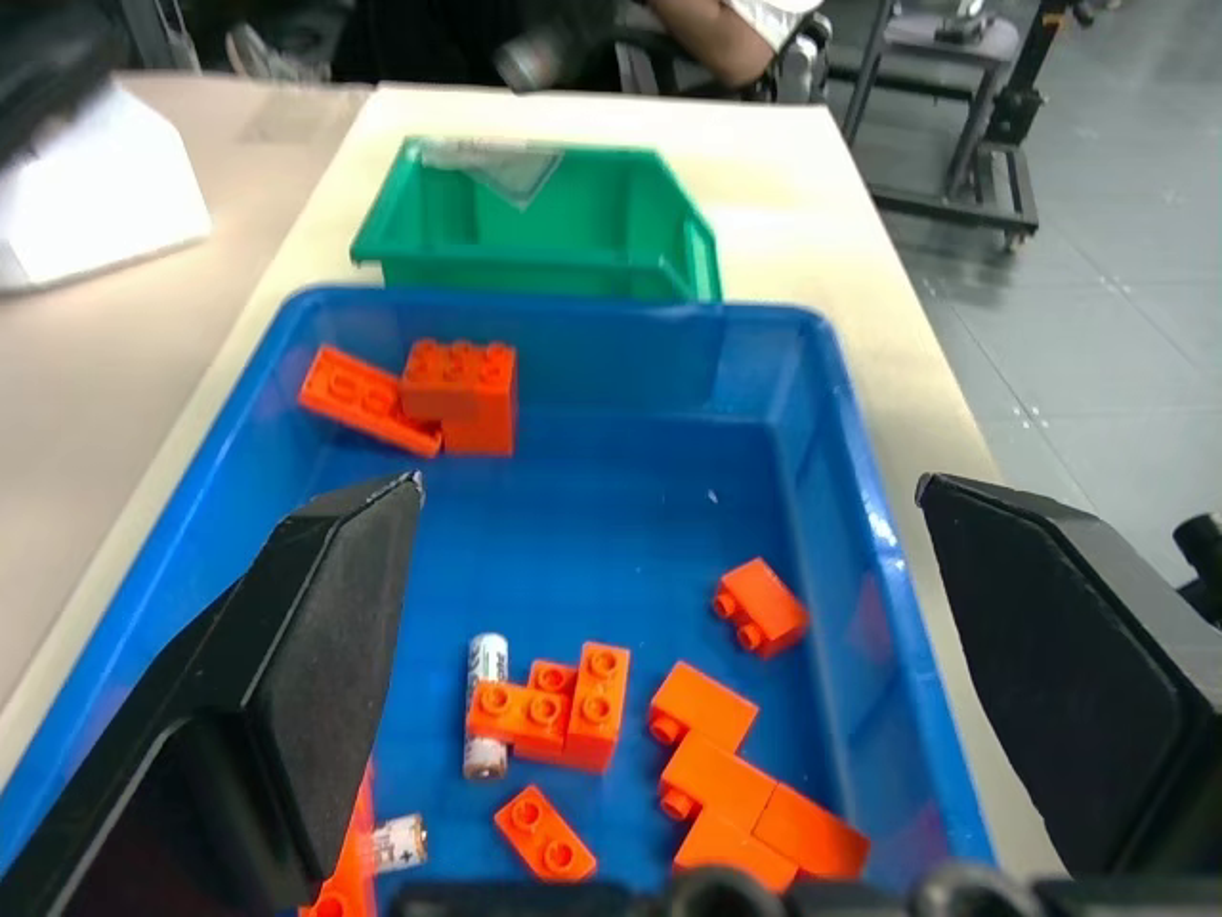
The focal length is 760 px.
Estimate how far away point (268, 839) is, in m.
0.065
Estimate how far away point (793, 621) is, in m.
0.258
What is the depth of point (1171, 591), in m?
0.067
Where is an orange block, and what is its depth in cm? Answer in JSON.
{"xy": [346, 390], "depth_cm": 31.0}
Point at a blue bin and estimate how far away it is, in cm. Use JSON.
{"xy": [694, 438], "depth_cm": 33.8}
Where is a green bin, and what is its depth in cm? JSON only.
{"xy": [613, 228], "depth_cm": 42.2}
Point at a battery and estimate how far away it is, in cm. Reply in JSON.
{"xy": [401, 839], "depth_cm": 20.7}
